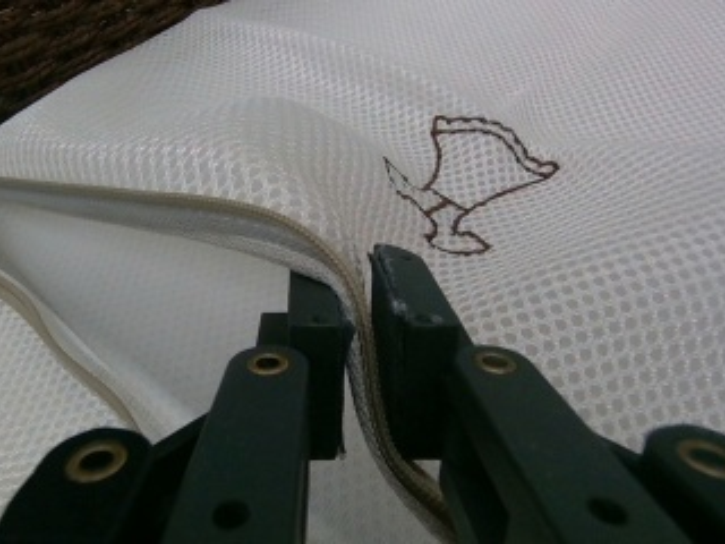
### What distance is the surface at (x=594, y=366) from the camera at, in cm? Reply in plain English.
The depth of the surface at (x=594, y=366) is 11.7 cm.

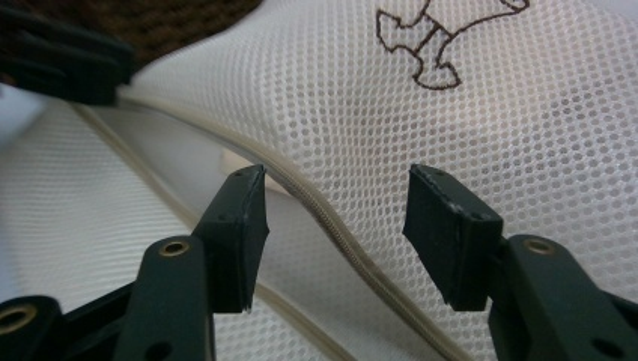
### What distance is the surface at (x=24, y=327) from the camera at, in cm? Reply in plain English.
The depth of the surface at (x=24, y=327) is 5.4 cm.

